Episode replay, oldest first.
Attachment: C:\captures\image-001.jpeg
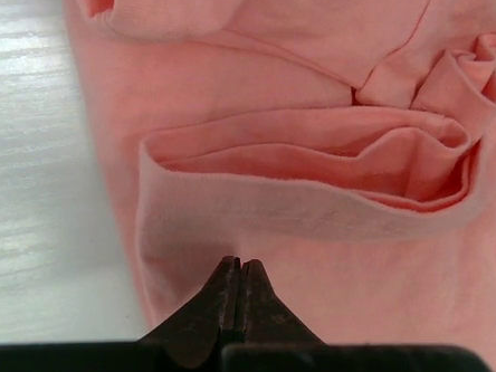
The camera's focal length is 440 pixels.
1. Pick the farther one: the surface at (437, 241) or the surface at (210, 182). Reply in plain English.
Between the surface at (210, 182) and the surface at (437, 241), the one that lies farther from the camera is the surface at (437, 241).
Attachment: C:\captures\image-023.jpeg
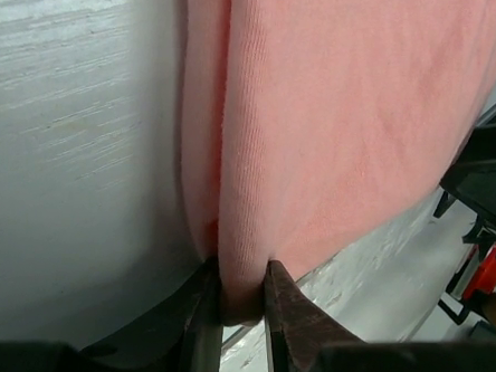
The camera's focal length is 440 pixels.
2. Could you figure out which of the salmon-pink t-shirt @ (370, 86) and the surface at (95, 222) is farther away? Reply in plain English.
Comparing how far the salmon-pink t-shirt @ (370, 86) and the surface at (95, 222) are from the camera, the farther is the salmon-pink t-shirt @ (370, 86).
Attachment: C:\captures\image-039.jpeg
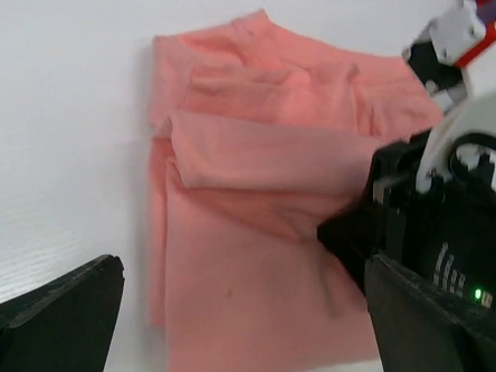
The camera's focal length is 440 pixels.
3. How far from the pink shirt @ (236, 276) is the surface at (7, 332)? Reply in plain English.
The segment joining the surface at (7, 332) and the pink shirt @ (236, 276) has a length of 0.218 metres.
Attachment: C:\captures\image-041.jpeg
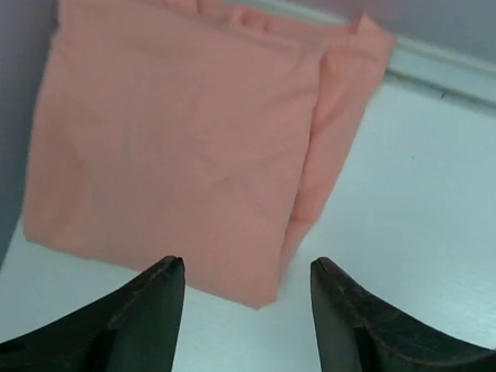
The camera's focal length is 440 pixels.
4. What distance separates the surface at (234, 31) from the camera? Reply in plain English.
The depth of the surface at (234, 31) is 0.344 metres.
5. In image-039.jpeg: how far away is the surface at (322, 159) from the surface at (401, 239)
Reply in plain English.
The segment joining the surface at (401, 239) and the surface at (322, 159) has a length of 0.100 metres.
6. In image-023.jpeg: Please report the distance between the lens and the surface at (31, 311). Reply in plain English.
The image puts the surface at (31, 311) at a depth of 0.098 metres.
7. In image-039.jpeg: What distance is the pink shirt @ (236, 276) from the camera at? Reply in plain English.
The pink shirt @ (236, 276) is at a depth of 0.296 metres.
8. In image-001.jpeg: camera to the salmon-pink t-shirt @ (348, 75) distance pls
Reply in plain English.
The salmon-pink t-shirt @ (348, 75) appears at a camera distance of 0.147 metres.
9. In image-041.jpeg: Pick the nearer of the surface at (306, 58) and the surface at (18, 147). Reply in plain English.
Of the surface at (306, 58) and the surface at (18, 147), the shallower in depth is the surface at (306, 58).
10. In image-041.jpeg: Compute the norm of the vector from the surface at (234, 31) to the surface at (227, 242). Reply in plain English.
The 3D distance between the surface at (234, 31) and the surface at (227, 242) comes to 0.162 metres.
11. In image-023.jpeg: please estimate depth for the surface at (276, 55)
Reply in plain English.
From the lens, the surface at (276, 55) is about 0.097 metres away.
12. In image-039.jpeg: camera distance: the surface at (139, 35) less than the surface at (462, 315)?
no
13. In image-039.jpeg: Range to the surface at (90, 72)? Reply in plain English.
Relative to the camera, the surface at (90, 72) sits at a depth of 0.308 metres.
